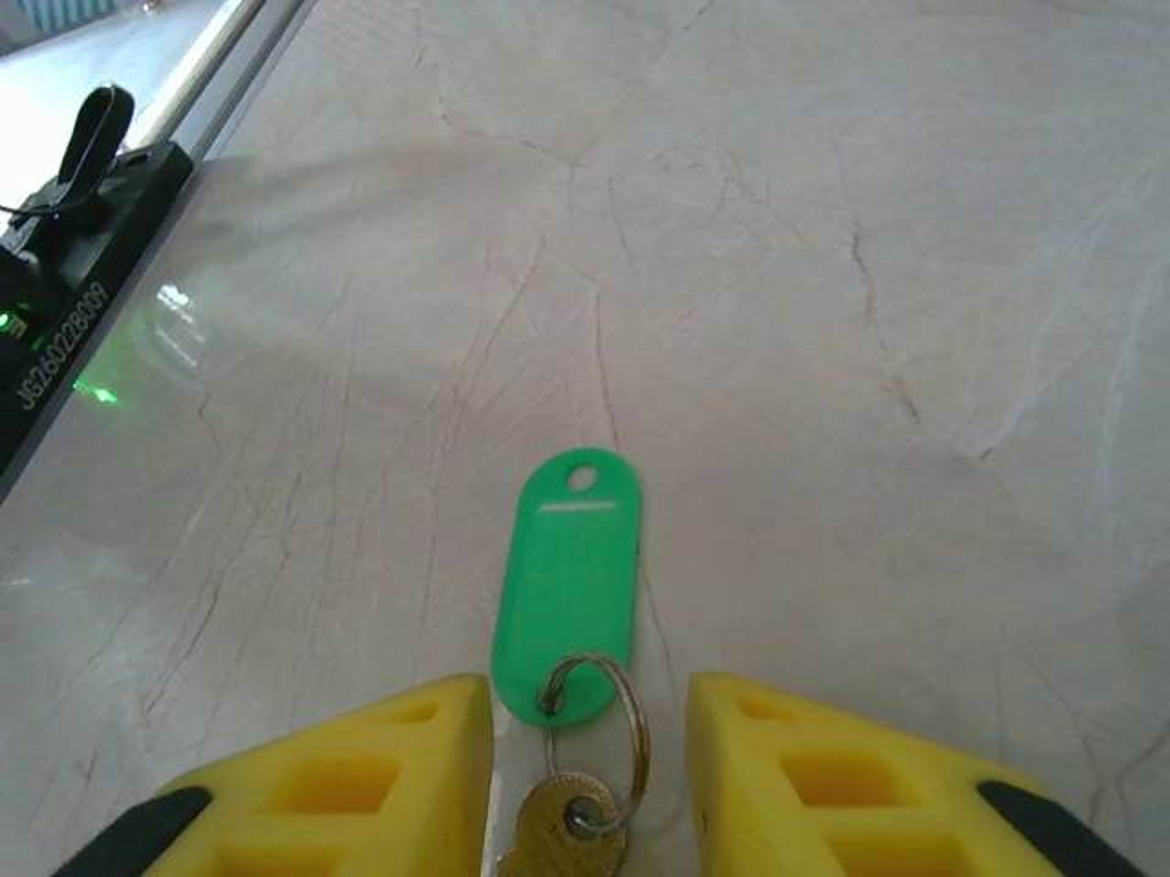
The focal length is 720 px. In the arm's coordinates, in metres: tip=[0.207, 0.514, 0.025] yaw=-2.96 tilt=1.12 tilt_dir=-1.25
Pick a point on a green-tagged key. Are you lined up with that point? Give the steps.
Green-tagged key: pixel (569, 576)
Going straight down, the gripper lands at: (612, 736)
Offset right in the image: about -0.005 m
Offset up in the image: about 0.023 m
Image right, in the arm's axes = (cos(yaw), sin(yaw)) = (cos(-2.96), sin(-2.96)) = (-0.984, -0.181)
Image up, in the arm's axes = (-sin(yaw), cos(yaw)) = (0.181, -0.984)
Move = offset right * image right + offset up * image up = -0.005 * (-0.984, -0.181) + 0.023 * (0.181, -0.984) = (0.009, -0.022) m
Target = tip + move = (0.207, 0.514) + (0.009, -0.022) = (0.216, 0.492) m
Length of the move = sqrt(0.009^2 + (-0.022)^2) = 0.024 m
Lined up (within 0.02 m)? 0.024 >= 0.02, so no
